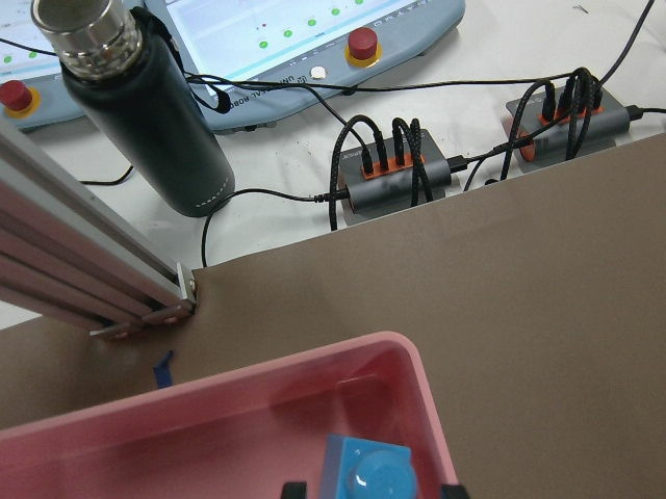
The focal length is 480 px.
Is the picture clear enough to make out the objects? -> Yes, the scene is evenly lit and the objects are easy to make out, though it is a little soft.
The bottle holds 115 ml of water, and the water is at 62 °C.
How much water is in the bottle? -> 115 ml
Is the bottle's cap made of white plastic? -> No, it's silver and metallic.
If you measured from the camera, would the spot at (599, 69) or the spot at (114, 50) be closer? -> The spot at (114, 50)
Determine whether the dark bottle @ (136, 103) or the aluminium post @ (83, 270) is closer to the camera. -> The aluminium post
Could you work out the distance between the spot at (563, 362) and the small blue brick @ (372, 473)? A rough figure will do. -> 0.20 meters
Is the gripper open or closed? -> The gripper is open, with its two dark fingertips apart at the bottom edge.
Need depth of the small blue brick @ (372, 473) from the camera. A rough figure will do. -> 0.15 meters
